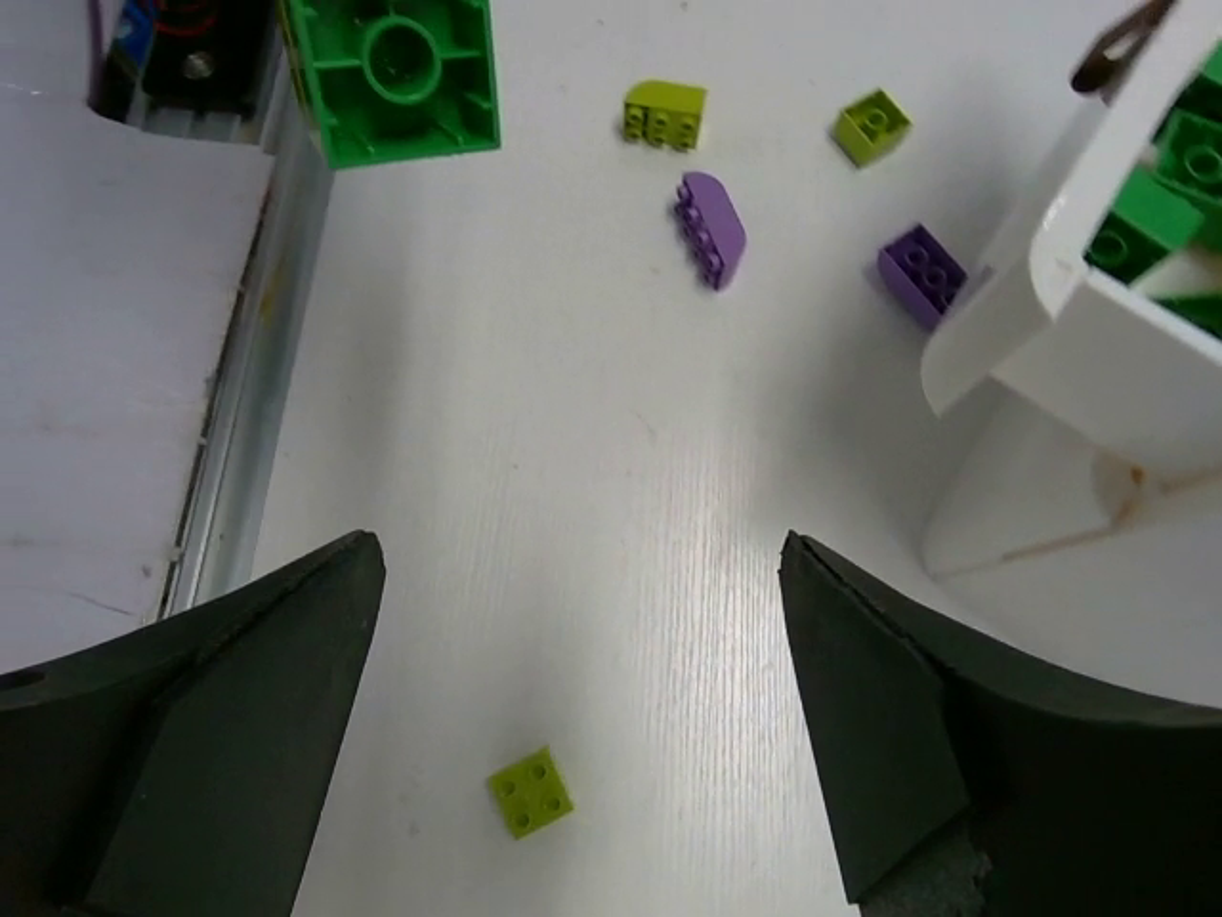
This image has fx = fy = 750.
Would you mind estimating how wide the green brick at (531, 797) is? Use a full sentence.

The width of the green brick at (531, 797) is 3.2 centimeters.

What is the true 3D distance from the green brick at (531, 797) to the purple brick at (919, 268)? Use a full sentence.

The green brick at (531, 797) and the purple brick at (919, 268) are 35.4 centimeters apart.

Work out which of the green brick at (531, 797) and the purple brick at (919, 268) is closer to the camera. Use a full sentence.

Depth-wise, of the green brick at (531, 797) and the purple brick at (919, 268), the nearer is the green brick.

